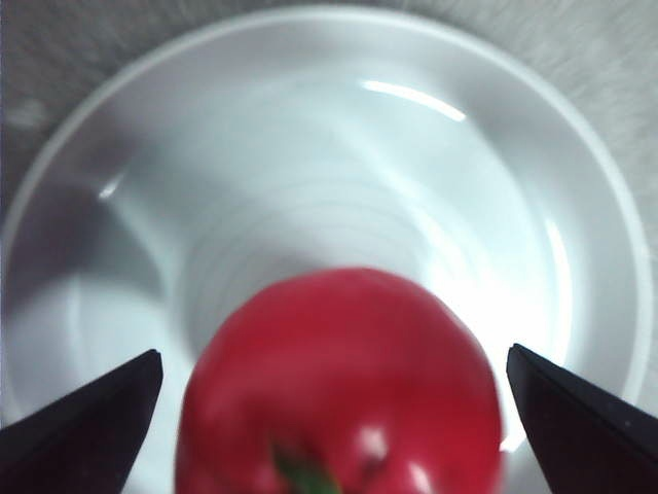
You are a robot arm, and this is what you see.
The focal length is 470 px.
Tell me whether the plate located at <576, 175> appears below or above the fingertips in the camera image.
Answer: Above.
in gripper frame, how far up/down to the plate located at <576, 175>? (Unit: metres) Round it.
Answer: 0.04 m up.
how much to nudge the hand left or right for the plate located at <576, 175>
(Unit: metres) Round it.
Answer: 0.07 m to the right.
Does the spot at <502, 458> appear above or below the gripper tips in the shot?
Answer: Below.
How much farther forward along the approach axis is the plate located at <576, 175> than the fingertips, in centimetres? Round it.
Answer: 3 cm.
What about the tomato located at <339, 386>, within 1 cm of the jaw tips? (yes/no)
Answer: No.
